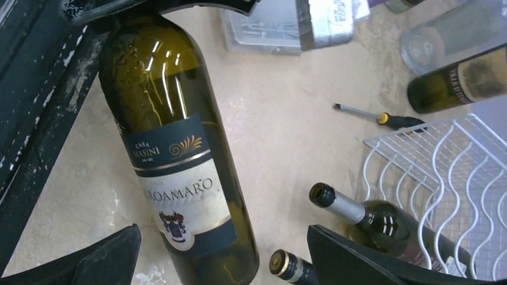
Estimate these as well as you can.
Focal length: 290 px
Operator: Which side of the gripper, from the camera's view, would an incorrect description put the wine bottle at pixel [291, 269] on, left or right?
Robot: Left.
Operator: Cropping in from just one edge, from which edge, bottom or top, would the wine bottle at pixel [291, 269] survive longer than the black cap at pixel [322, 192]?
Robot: Top.
